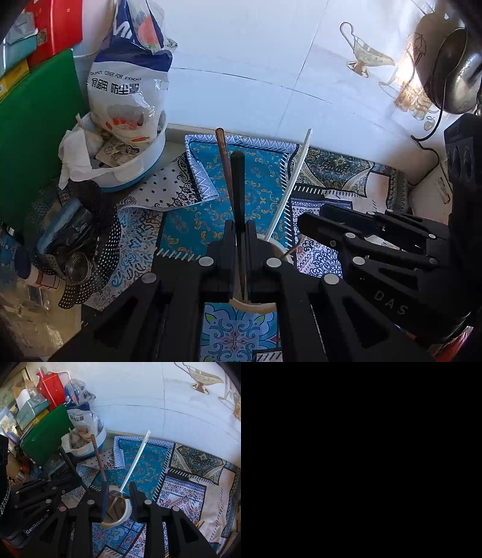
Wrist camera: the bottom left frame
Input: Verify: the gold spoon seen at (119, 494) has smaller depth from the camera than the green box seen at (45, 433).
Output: Yes.
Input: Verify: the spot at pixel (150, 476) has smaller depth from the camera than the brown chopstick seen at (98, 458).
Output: No.
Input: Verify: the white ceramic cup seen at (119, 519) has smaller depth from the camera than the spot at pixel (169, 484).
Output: Yes.
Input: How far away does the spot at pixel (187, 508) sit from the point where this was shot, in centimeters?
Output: 19.4 cm.
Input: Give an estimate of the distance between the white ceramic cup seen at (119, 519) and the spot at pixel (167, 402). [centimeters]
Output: 30.7 cm.
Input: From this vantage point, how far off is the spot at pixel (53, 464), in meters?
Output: 0.343 m.
